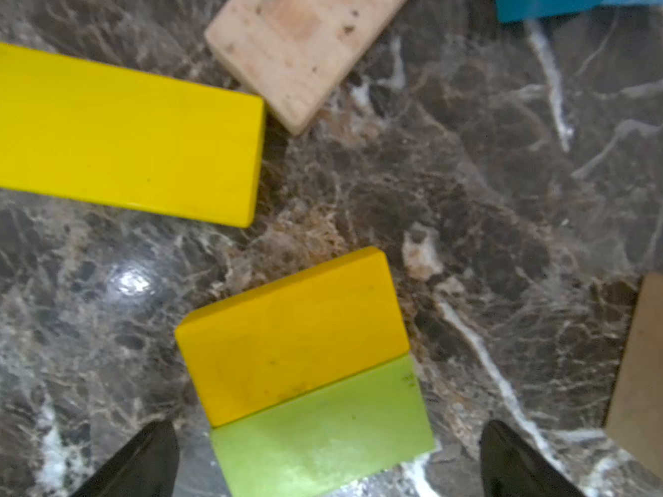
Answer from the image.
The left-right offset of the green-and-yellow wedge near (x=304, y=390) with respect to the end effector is 0.5 centimeters to the left.
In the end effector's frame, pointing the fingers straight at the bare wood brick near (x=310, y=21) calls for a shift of 0.3 centimeters to the left and 9.7 centimeters up.
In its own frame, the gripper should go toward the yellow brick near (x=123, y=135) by 4.7 centimeters to the left and 7.5 centimeters up.
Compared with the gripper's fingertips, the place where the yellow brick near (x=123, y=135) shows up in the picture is higher.
